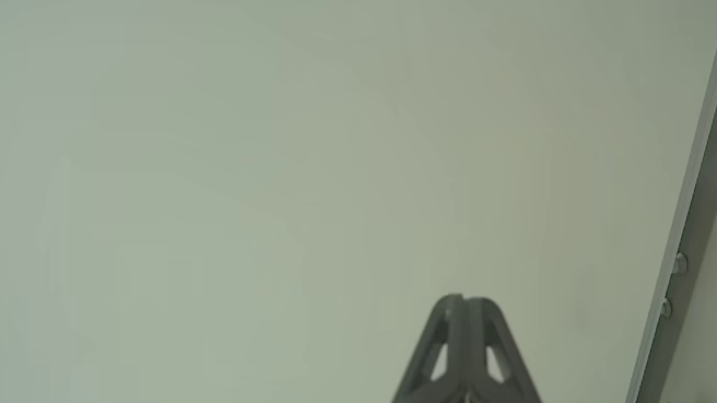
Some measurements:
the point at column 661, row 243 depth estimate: 731 mm
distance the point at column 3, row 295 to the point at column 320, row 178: 469 mm
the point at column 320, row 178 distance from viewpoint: 726 mm
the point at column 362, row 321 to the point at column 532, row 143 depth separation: 125 mm
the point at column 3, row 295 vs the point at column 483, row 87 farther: The point at column 3, row 295
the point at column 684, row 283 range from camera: 807 mm
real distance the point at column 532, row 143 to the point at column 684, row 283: 393 mm
